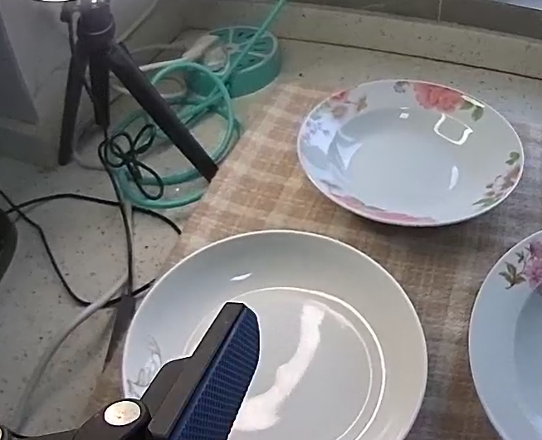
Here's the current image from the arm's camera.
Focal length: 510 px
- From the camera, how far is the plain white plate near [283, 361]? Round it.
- About 12 inches from the camera.
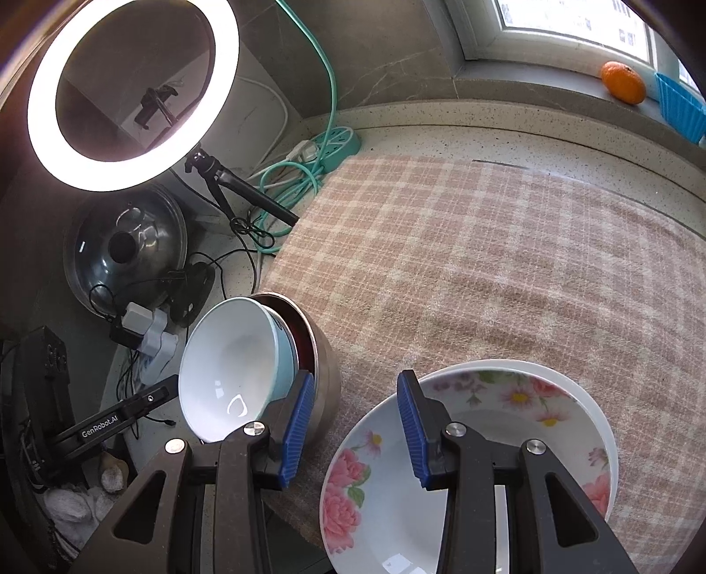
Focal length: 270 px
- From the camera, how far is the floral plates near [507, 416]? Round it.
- About 5 inches from the camera.
